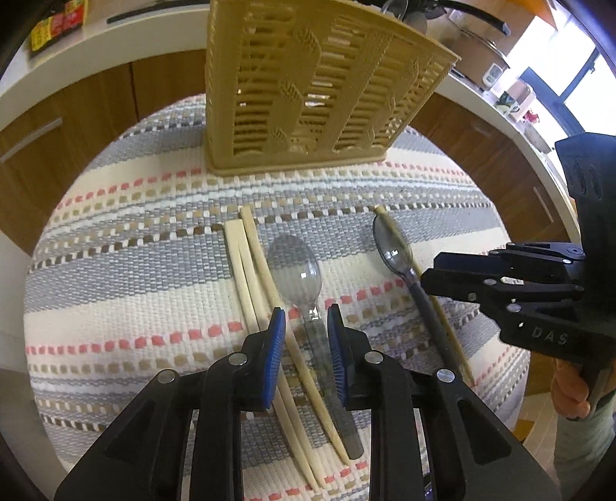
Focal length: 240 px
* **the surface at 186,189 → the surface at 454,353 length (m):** 0.26
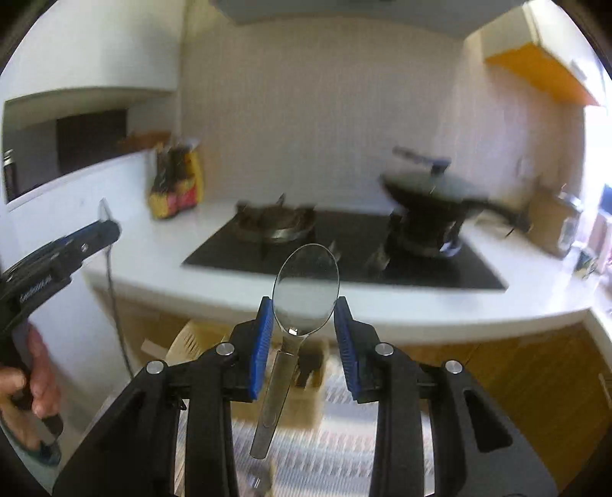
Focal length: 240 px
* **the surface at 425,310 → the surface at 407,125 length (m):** 0.65
